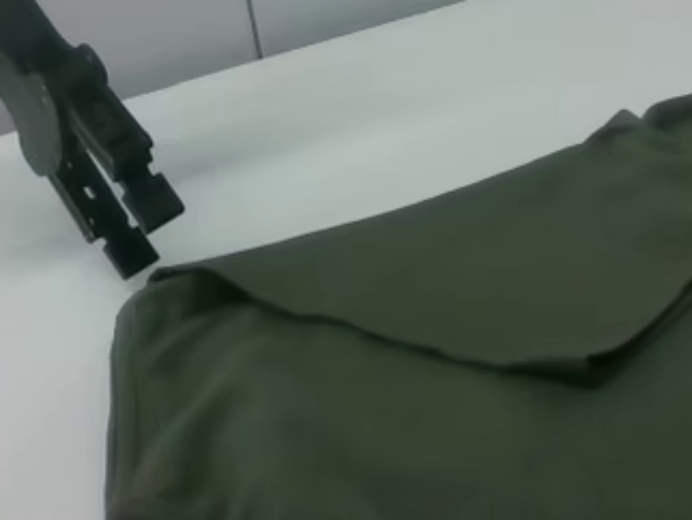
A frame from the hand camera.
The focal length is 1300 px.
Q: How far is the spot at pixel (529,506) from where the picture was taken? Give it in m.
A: 0.386
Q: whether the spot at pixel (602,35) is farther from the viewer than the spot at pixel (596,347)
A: Yes
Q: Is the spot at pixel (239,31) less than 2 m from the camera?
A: Yes
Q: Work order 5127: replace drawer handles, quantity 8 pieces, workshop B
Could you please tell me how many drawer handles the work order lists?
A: 8 pieces
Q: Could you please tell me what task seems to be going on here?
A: Handling or folding fabric
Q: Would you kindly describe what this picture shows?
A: A black gripper is held above a white surface, next to a dark green piece of fabric with a folded-over section.
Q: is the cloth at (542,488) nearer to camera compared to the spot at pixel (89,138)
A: Yes
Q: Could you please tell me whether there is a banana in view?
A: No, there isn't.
